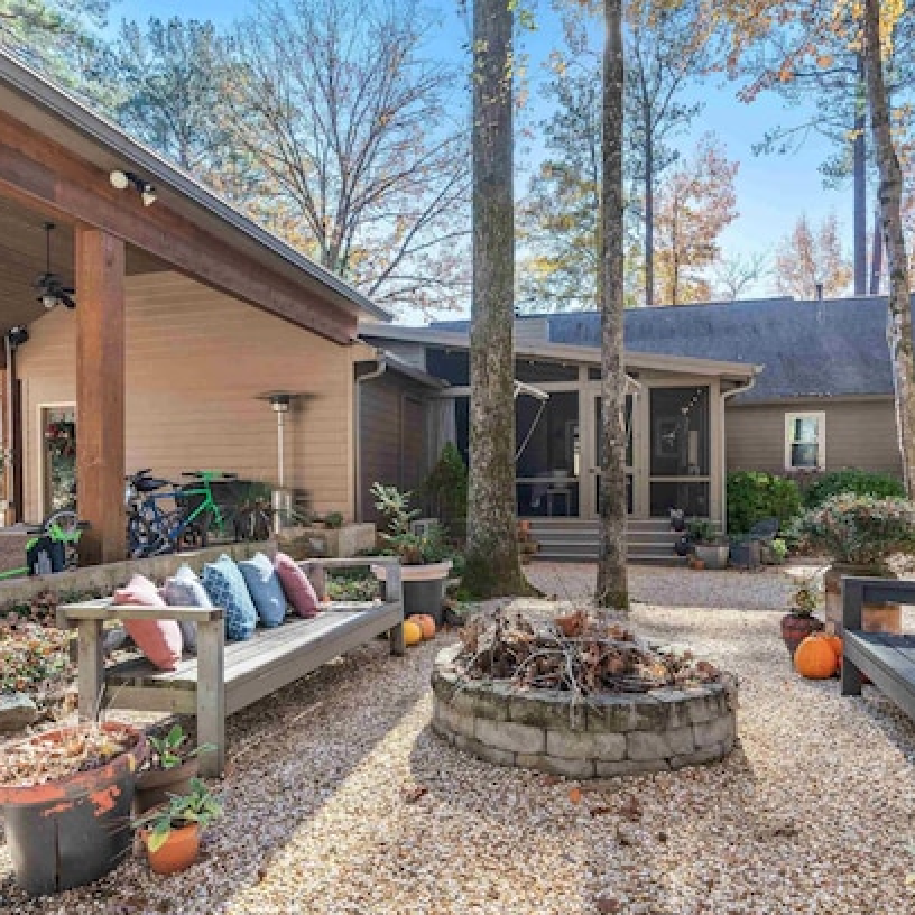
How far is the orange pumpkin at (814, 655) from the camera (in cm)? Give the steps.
Edge pixels: (792, 656), (842, 655)
Physical size ≈ 30.4 cm
Apparent size = sqrt((842 - 792)^2 + (656 - 655)^2) = 50 px
Focal length ≈ 690 px
Depth = focal length * physical size / apparent size = 690 * 30.4 / 50 = 419.5 cm
